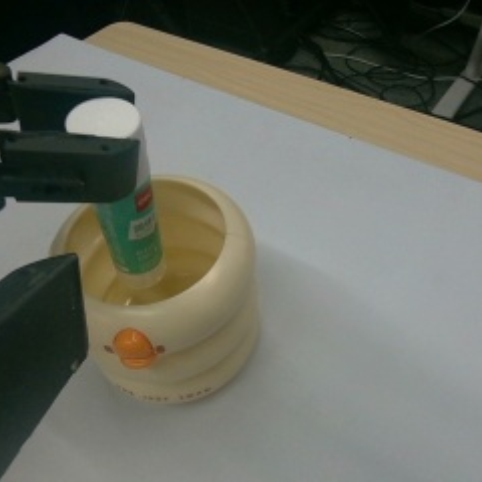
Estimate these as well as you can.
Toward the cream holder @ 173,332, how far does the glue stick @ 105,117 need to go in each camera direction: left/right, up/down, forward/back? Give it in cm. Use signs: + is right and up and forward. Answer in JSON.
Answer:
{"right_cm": 1.8, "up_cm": -8.2, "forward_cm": 3.4}
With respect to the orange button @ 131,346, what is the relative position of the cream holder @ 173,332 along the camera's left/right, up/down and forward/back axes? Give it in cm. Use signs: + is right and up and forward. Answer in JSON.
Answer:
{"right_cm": 1.7, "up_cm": 0.5, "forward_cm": 0.5}
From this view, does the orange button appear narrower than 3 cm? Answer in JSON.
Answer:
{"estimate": true}
